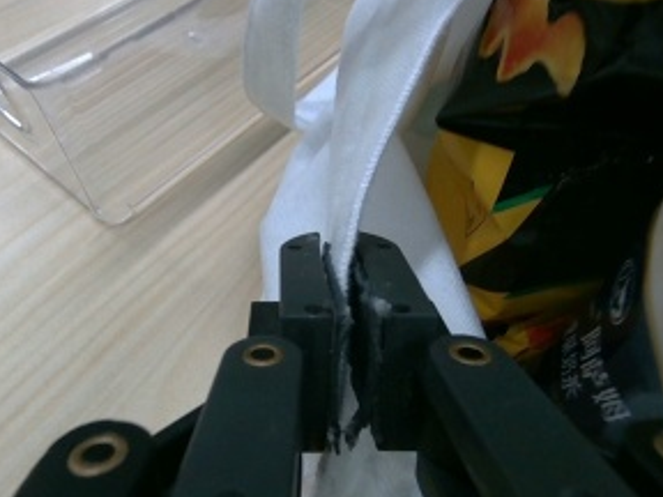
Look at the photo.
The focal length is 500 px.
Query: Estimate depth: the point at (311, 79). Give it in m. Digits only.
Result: 0.284
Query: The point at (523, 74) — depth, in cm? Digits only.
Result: 8.2
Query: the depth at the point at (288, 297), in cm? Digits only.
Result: 8.2
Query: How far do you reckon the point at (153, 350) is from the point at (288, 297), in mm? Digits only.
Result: 126
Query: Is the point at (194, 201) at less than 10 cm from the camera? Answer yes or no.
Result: No
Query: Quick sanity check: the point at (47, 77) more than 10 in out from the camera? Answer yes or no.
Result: No
